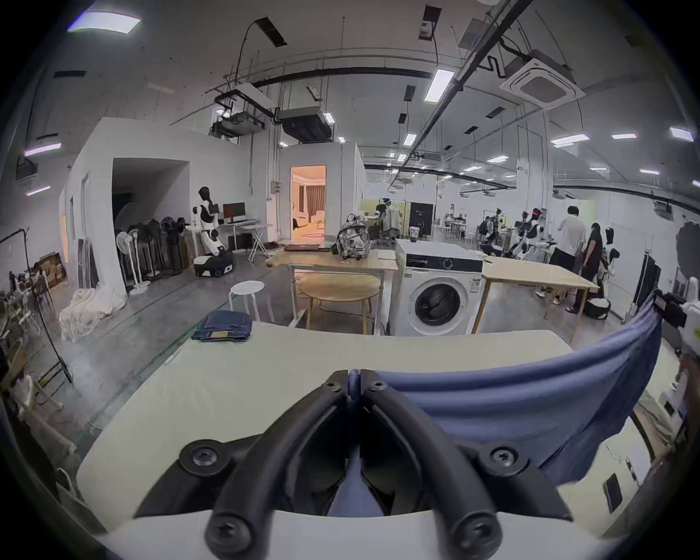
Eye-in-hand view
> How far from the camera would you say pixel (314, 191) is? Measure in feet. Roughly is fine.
~21 feet
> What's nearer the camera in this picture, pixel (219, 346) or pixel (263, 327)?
pixel (219, 346)
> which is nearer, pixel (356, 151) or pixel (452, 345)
pixel (452, 345)
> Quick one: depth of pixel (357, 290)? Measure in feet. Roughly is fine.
~6 feet
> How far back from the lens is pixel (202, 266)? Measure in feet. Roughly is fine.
~10 feet
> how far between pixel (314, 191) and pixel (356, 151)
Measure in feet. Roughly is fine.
~6 feet
